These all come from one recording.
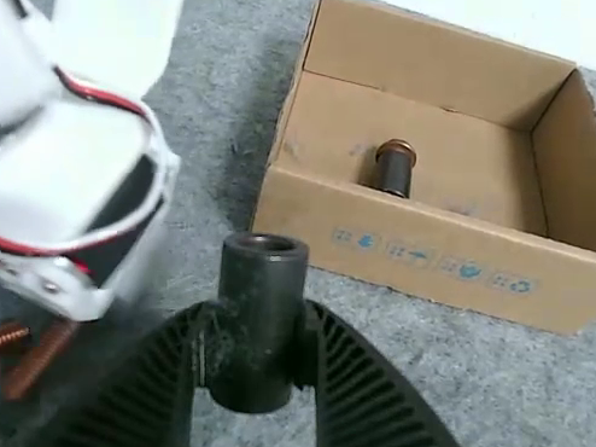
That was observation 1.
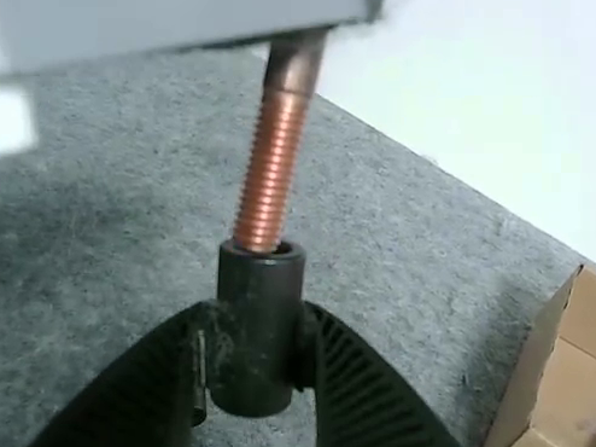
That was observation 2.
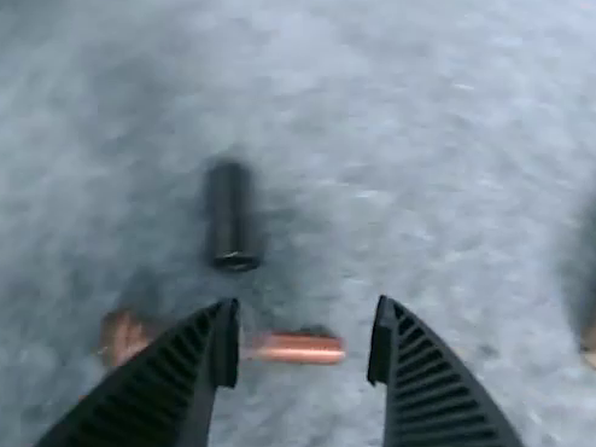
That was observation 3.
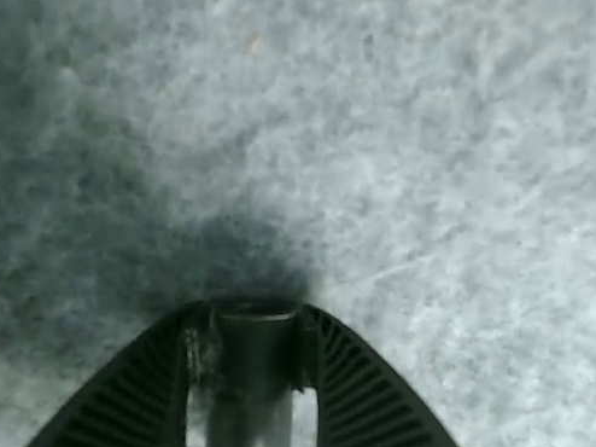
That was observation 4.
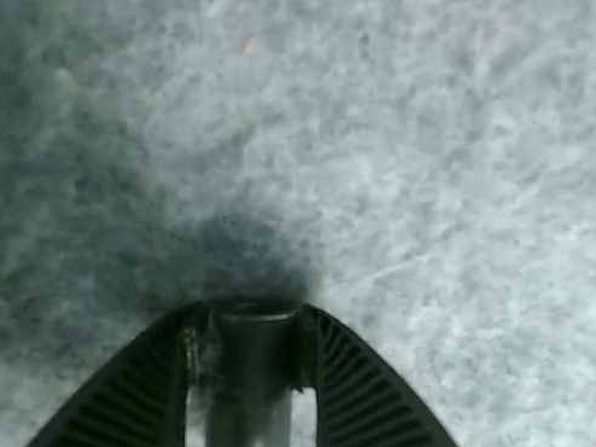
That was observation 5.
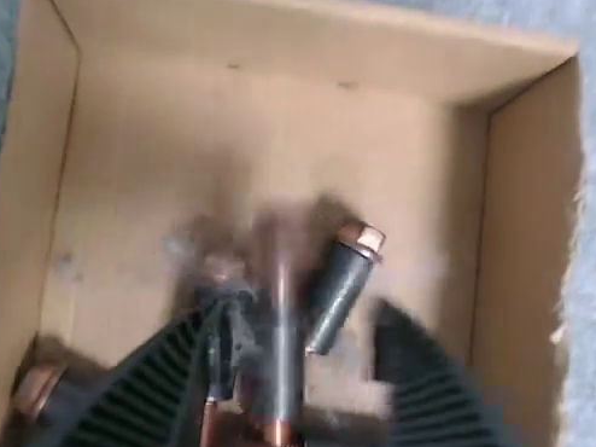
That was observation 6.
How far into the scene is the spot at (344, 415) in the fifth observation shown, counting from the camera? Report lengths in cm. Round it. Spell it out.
nine centimetres

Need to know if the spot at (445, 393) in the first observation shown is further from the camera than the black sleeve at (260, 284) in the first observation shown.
yes

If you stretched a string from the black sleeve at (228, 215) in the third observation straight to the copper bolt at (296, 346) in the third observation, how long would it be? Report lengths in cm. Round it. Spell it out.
five centimetres

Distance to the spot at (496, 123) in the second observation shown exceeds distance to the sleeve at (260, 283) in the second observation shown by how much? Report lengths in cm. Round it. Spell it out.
thirty-four centimetres

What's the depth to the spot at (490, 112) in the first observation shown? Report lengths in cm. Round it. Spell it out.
thirty-four centimetres

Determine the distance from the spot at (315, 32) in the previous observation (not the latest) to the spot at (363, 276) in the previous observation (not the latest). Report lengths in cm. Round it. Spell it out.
five centimetres

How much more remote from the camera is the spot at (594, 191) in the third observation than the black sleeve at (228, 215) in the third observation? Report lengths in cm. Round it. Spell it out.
five centimetres

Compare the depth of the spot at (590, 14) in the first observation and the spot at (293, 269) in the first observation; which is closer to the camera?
the spot at (293, 269) in the first observation

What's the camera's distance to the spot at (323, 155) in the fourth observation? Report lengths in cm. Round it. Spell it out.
eleven centimetres

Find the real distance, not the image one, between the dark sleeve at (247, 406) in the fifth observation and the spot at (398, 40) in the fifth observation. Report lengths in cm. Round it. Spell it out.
eight centimetres

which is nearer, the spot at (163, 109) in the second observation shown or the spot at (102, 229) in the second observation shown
the spot at (102, 229) in the second observation shown

